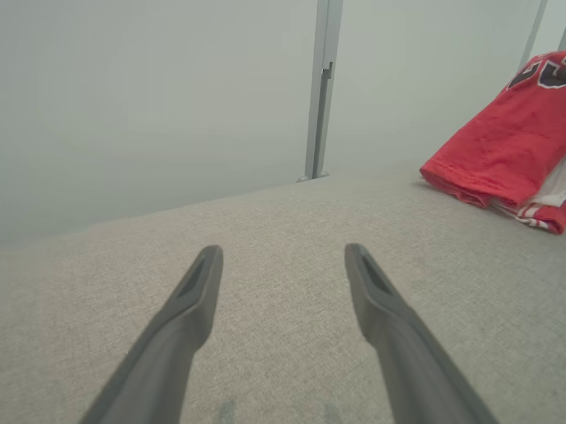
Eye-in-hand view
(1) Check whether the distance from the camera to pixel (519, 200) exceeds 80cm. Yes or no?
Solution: no
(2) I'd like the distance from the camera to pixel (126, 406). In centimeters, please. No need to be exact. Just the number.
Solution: 5
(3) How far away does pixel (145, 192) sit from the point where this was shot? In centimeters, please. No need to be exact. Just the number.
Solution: 61
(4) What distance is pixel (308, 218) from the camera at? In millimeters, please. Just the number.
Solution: 313
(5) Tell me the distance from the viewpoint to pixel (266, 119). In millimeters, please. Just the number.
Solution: 689
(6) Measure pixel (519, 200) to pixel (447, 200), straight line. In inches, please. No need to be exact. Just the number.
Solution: 3
